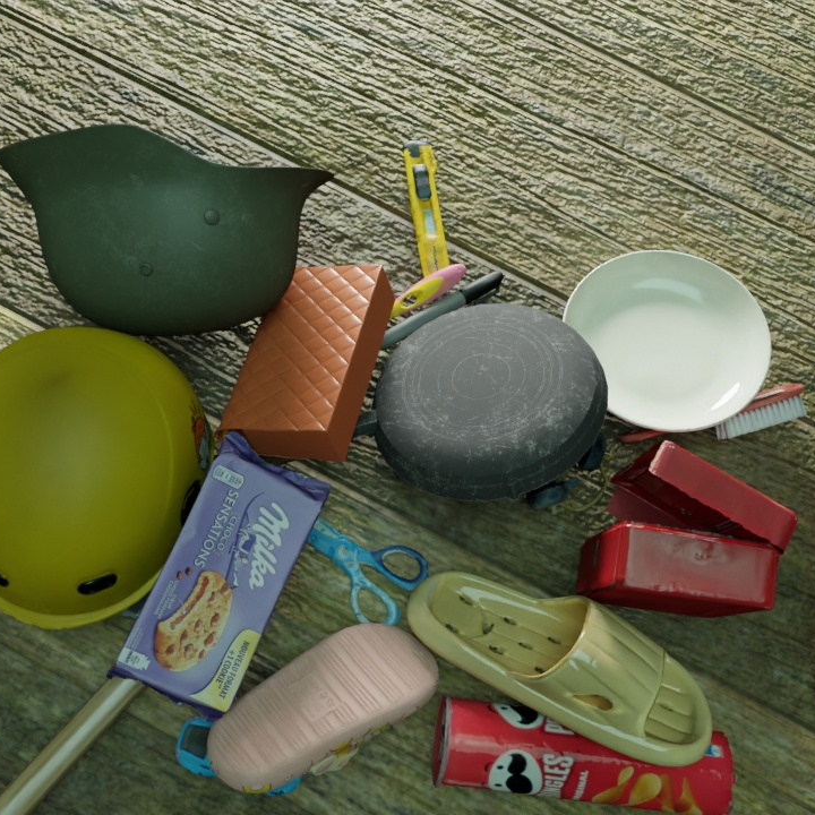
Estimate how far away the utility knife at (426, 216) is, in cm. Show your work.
Opposite edges: (416, 140), (434, 272)
Physical size across the view ≈ 12.4 cm
Apparent size = √((434 − 416)² + (272 − 140)²) = 133 px
Focal length ≈ 1040 px
Depth = focal length × physical size ÷ apparent size = 1040 × 12.4 ÷ 133 = 97.0 cm
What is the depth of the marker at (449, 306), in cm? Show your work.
Opposite edges: (382, 342), (503, 275)
Physical size across the view ≈ 12.6 cm
Apparent size = √((503 − 382)² + (342 − 275)²) = 138 px
Depth = focal length × physical size ÷ apparent size = 1040 × 12.6 ÷ 138 = 95.0 cm
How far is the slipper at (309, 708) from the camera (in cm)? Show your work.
Opposite edges: (221, 781), (418, 641)
Physical size across the view ≈ 19.3 cm
Apparent size = √((418 − 221)² + (781 − 641)²) = 242 px
Depth = focal length × physical size ÷ apparent size = 1040 × 19.3 ÷ 242 = 82.9 cm
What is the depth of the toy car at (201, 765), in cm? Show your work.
Opposite edges: (182, 726), (289, 793)
Physical size across the view ≈ 10.2 cm
Apparent size = √((289 − 182)² + (793 − 726)²) = 126 px
Depth = focal length × physical size ÷ apparent size = 1040 × 10.2 ÷ 126 = 84.2 cm
